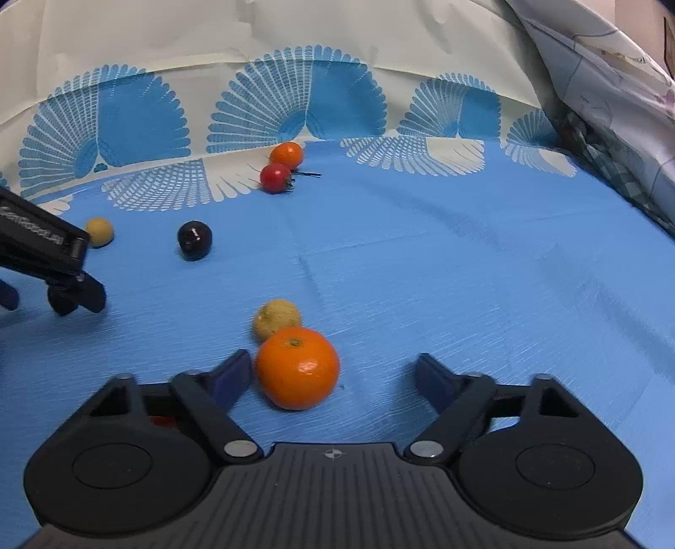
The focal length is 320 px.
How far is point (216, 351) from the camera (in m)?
0.160
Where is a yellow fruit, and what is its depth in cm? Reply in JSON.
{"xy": [275, 315], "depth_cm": 16.3}
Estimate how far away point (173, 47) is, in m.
0.289
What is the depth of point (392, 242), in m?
0.244
